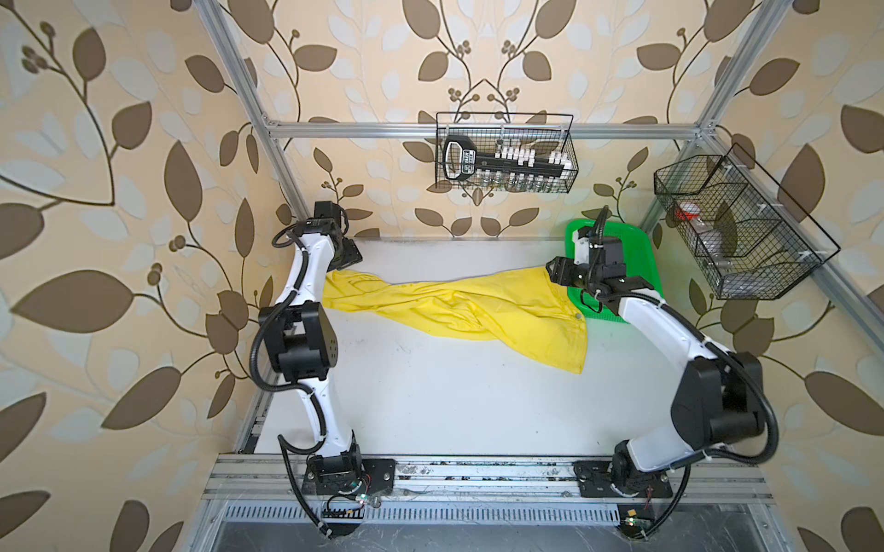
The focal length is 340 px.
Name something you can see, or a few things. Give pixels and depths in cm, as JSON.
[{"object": "black tool with white pegs", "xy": [462, 159], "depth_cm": 85.8}]
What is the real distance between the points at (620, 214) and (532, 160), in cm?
53.7
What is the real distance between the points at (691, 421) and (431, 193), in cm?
89.0
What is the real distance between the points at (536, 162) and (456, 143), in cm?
20.2
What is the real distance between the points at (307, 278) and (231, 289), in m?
0.39
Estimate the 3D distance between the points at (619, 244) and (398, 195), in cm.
71.0
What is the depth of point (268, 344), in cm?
53.0
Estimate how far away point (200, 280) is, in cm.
73.0
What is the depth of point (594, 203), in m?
1.14
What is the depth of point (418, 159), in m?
1.02
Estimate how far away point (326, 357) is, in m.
0.55
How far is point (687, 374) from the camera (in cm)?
46.3
